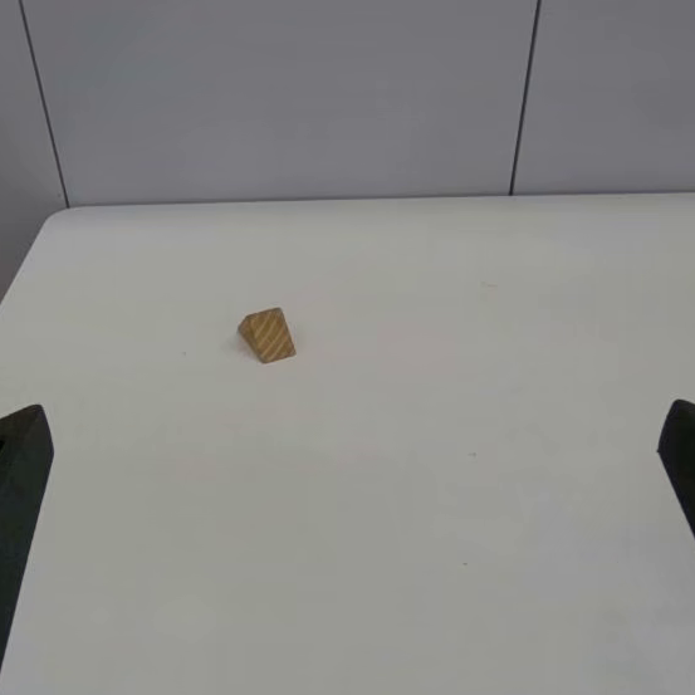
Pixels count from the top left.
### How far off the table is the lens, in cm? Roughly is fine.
32

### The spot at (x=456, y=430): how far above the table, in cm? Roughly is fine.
0

